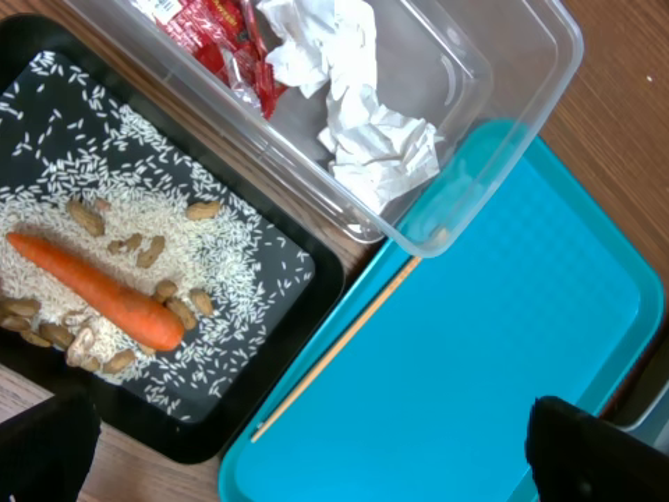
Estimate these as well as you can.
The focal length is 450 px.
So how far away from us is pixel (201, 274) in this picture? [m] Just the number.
0.336
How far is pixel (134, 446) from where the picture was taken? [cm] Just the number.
34.1
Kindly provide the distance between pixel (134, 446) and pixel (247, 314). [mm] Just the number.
134
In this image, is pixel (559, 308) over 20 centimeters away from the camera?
yes
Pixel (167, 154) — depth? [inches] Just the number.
12.6
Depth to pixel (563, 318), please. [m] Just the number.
0.459
